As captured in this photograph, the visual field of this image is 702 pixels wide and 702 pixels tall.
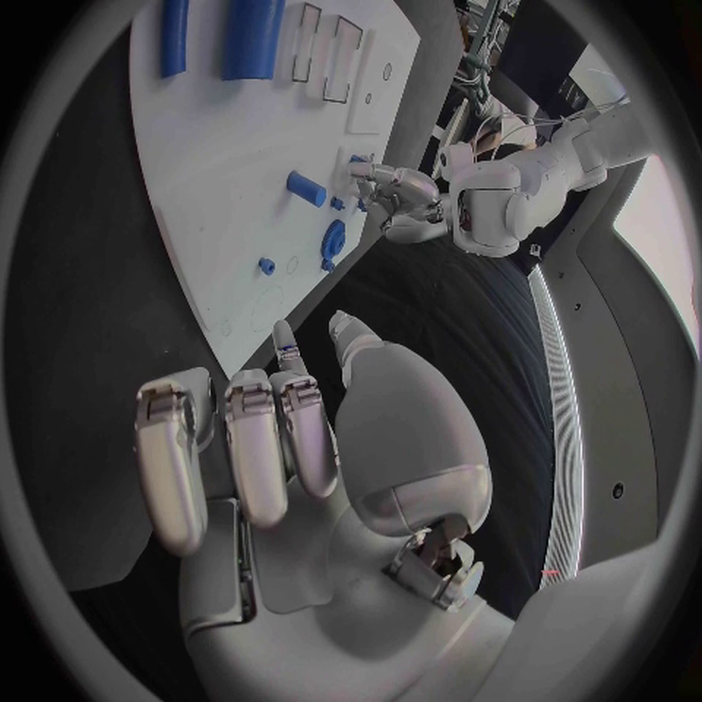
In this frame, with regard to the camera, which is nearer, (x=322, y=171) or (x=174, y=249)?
(x=174, y=249)

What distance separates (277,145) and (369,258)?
0.927 meters

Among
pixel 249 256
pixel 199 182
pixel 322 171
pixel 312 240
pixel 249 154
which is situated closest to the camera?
pixel 199 182

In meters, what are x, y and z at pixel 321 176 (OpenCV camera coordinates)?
(-0.029, -0.168, 0.201)

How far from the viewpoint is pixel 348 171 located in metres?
0.234

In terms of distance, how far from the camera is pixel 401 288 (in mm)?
986

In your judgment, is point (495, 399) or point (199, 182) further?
point (495, 399)

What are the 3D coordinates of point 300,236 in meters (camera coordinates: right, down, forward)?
(-0.055, -0.114, 0.224)

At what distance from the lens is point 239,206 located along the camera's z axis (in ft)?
0.412

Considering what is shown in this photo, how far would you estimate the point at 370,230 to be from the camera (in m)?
0.514

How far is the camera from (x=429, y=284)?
1.106 meters

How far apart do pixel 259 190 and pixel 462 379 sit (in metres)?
1.017

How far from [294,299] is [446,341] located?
878mm

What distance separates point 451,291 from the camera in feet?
3.842

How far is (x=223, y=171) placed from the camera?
0.325ft

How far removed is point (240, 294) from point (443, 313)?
1092 millimetres

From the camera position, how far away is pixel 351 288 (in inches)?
33.64

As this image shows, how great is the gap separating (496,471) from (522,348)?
1036 mm

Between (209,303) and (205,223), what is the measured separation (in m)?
0.060

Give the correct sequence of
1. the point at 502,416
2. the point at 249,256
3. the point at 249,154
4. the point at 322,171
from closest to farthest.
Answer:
the point at 249,154
the point at 249,256
the point at 322,171
the point at 502,416

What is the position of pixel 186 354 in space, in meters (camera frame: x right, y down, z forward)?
(-0.168, 0.003, 0.168)

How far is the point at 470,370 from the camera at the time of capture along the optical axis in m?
0.919

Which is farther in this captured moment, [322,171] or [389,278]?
[389,278]
